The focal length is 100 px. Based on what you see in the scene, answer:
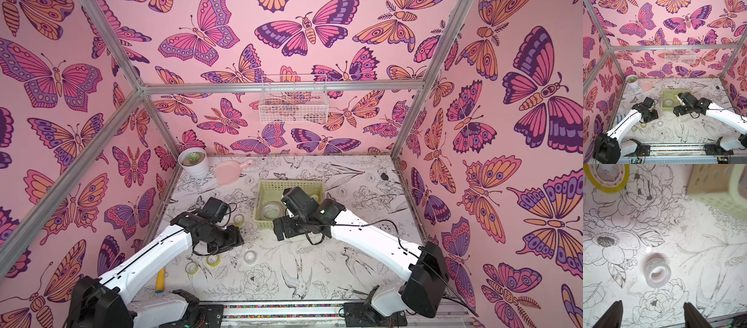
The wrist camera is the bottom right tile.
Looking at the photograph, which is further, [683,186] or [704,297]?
[704,297]

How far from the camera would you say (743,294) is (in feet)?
1.189

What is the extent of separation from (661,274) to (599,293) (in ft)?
0.363

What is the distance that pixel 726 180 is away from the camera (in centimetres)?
10.3

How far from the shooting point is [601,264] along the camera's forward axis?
0.150 meters

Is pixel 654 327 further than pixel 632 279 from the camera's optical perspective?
Yes

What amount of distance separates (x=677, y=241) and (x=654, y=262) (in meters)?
0.056

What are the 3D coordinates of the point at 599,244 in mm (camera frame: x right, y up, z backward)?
(-95, 2, -141)

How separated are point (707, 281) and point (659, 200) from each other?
213mm

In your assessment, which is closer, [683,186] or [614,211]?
[614,211]

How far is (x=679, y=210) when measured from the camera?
0.178 meters

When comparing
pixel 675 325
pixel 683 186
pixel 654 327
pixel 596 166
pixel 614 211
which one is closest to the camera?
pixel 596 166

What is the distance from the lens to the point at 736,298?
1.160ft

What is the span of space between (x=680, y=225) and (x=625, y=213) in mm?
94

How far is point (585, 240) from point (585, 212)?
3.5cm

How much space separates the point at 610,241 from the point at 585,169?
8.1 cm

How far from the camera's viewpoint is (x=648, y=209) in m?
0.157

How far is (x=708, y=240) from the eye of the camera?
0.226m

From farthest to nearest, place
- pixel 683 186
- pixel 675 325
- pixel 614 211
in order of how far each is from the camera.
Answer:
pixel 675 325, pixel 683 186, pixel 614 211

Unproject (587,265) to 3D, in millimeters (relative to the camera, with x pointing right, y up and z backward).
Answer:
(-116, -28, -142)

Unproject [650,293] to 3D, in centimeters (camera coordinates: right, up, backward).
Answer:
(-3.0, -9.0, -20.8)

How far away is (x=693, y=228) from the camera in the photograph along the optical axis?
0.202 m

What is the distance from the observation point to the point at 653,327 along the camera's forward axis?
24.1 cm
